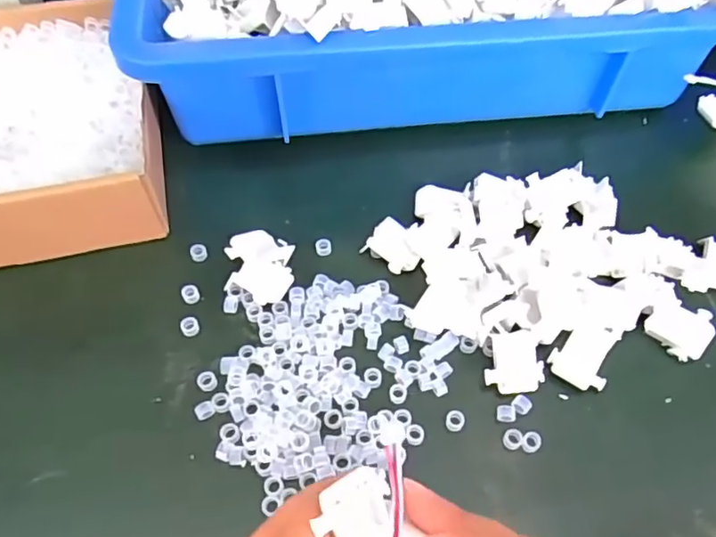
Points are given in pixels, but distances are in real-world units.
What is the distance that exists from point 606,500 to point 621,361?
7.1 cm

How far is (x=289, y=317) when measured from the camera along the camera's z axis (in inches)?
12.50

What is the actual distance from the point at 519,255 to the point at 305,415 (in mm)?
147

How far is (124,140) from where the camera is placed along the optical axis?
1.206 feet

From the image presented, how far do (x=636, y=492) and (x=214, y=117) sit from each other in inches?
11.97

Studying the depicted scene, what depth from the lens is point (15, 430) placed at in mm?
288

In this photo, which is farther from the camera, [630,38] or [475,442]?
[630,38]

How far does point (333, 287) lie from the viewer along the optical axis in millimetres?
327

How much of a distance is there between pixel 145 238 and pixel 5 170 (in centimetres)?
8.3

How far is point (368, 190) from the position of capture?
1.237 ft

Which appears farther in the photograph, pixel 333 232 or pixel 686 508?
pixel 333 232

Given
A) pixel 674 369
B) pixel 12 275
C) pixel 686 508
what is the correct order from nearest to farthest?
1. pixel 686 508
2. pixel 674 369
3. pixel 12 275

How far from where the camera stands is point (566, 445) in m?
0.279

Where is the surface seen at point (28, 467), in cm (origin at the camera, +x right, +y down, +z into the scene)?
(-15.3, 9.2, 27.9)

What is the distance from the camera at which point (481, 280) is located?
317 millimetres

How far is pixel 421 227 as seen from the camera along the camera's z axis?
0.345 meters

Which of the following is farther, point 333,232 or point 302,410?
point 333,232

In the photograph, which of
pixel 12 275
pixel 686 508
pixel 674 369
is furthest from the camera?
pixel 12 275

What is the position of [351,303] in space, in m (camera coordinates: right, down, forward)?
(-0.003, 0.019, 0.322)

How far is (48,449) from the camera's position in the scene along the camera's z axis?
28.3 centimetres

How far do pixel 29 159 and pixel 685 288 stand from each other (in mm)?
374

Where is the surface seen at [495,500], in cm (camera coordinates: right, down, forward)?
(6.4, 10.8, 27.0)

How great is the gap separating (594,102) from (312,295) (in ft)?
0.726
